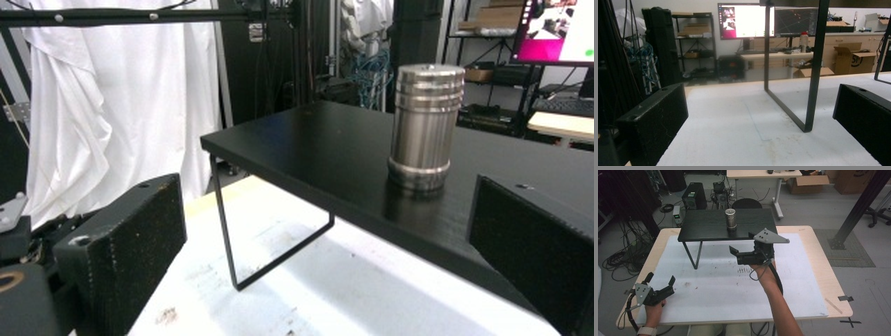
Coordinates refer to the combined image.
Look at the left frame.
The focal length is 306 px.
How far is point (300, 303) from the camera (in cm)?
38.6
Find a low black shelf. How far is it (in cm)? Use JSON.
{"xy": [315, 150], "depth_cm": 28.0}
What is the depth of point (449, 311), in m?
0.368
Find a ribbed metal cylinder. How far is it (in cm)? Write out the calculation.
Position in the image: (426, 126)
Edge pixels: (394, 125), (452, 132)
Size in pixels = √((452 − 394)² + (132 − 125)²) = 58 px
True size ≈ 3.6 cm
Depth = focal length × true size / size in pixels = 306 × 3.6 / 58 = 19.0 cm
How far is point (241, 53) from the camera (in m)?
1.930
